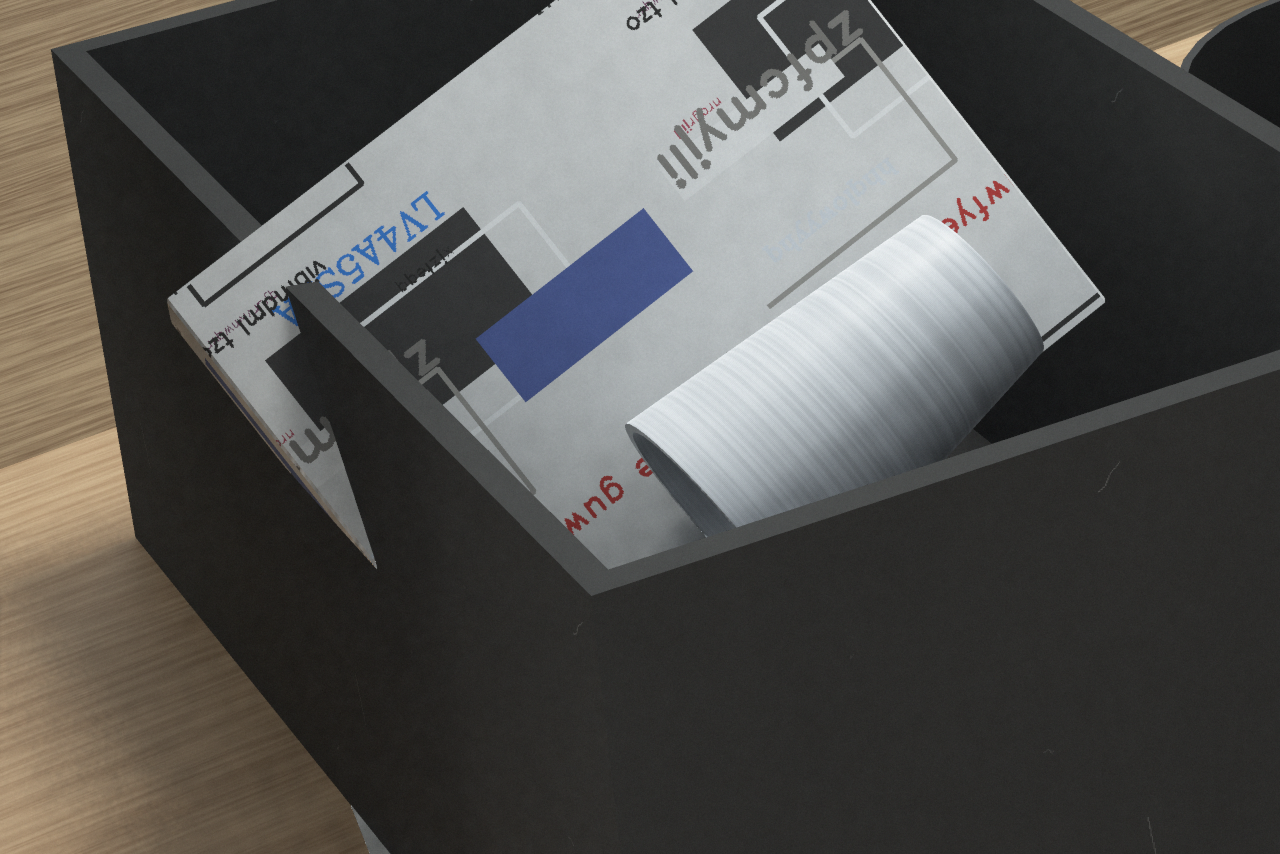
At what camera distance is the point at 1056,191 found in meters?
1.23

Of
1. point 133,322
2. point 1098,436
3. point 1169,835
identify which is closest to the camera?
point 1098,436

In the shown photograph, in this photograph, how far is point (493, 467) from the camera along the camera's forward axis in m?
0.99

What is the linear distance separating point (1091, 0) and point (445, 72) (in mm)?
2688

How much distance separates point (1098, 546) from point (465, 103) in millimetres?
217

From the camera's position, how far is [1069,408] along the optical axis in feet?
4.14

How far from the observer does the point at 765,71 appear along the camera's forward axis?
1104 mm

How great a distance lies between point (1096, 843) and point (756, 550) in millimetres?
143

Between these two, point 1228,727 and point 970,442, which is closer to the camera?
point 1228,727

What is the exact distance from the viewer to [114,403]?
129.8cm

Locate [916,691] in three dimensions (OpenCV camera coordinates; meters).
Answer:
(0.066, 0.063, 0.990)

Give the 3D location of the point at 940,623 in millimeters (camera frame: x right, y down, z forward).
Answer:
(71, 47, 985)

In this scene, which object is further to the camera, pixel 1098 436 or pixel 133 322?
pixel 133 322

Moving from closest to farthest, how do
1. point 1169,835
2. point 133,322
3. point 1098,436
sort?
1. point 1098,436
2. point 1169,835
3. point 133,322

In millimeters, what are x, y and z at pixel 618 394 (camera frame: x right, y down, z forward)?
(-6, -9, 1094)

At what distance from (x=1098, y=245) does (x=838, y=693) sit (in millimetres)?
276

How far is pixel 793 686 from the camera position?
0.97 m

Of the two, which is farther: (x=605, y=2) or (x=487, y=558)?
(x=605, y=2)

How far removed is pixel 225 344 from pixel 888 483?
0.21 metres

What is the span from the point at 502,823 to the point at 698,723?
0.10 meters

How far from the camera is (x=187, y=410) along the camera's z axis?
3.996 feet

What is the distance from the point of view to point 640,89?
3.610ft

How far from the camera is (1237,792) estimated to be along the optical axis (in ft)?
3.45
